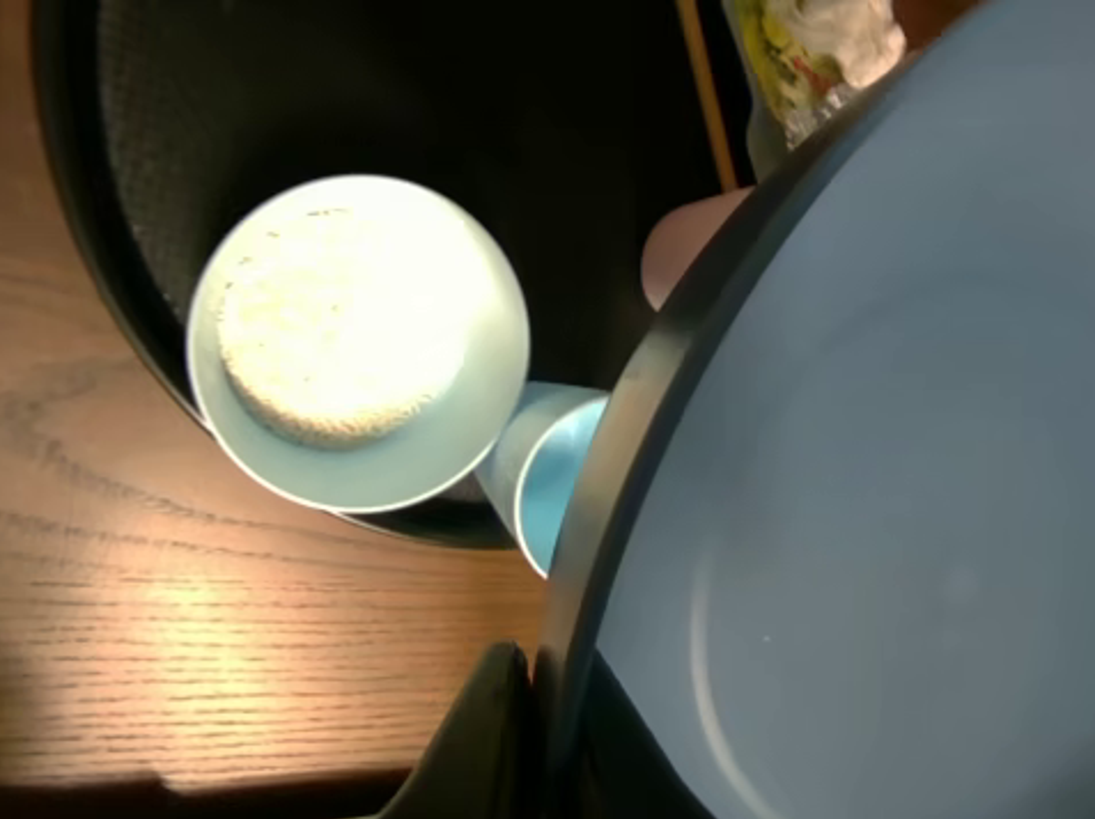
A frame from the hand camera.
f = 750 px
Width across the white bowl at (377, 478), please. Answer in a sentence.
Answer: To grasp the white bowl at (377, 478), the gripper must open about 0.119 m.
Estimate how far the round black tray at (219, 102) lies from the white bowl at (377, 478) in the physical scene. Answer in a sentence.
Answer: Measured in 3D, the distance from the white bowl at (377, 478) to the round black tray at (219, 102) is 0.149 m.
